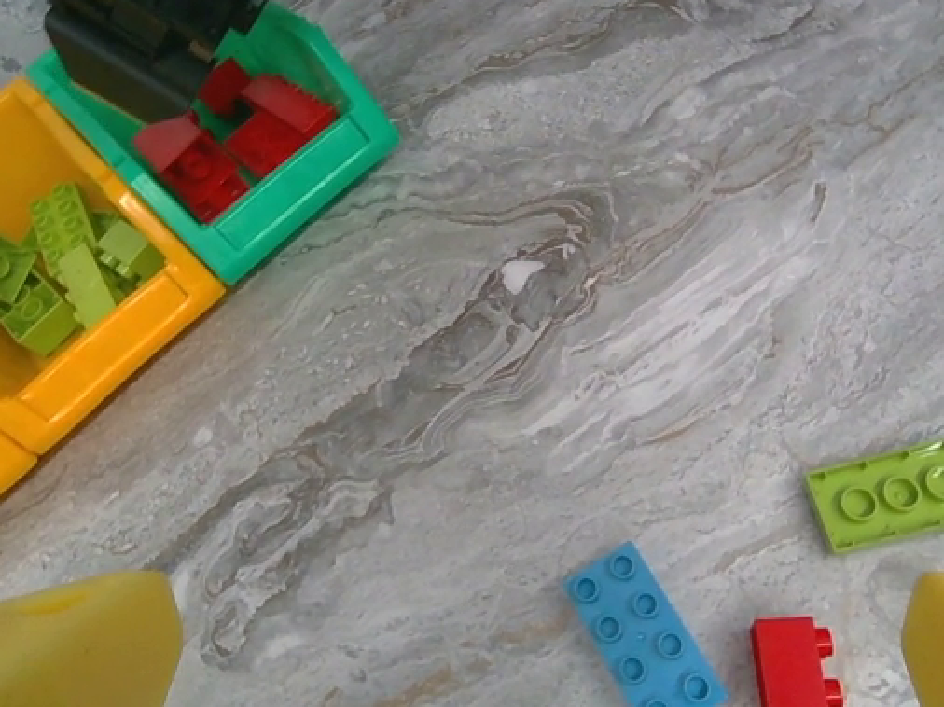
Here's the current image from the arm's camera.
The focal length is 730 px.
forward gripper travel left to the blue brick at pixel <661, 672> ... 114 mm
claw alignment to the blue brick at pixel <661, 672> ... Right by 45 mm; down by 146 mm
